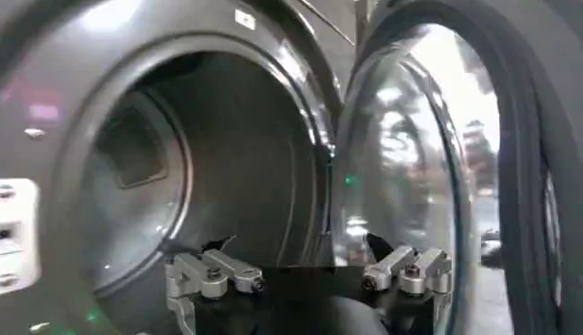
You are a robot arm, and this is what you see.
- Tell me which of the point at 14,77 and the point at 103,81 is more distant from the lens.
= point at 103,81
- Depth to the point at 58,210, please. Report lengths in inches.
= 9.7
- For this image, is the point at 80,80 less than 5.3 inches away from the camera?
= No
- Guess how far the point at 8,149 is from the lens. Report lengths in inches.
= 8.6
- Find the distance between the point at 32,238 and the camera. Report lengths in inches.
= 9.1
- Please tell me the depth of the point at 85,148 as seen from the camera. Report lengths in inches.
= 10.3
